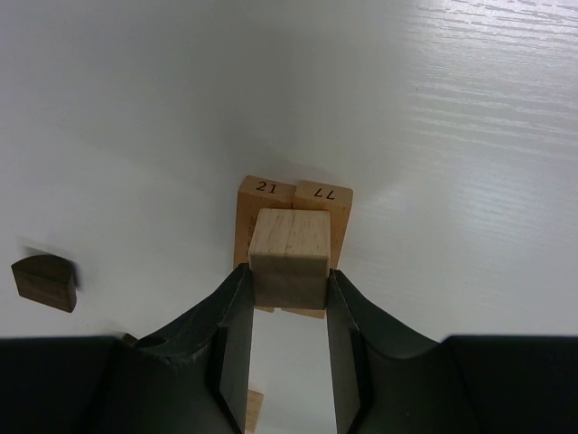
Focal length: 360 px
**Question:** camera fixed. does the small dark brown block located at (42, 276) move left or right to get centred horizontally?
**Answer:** right

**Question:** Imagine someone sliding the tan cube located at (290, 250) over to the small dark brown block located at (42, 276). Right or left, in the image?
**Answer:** left

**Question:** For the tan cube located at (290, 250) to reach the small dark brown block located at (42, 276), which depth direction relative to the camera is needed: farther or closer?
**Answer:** farther

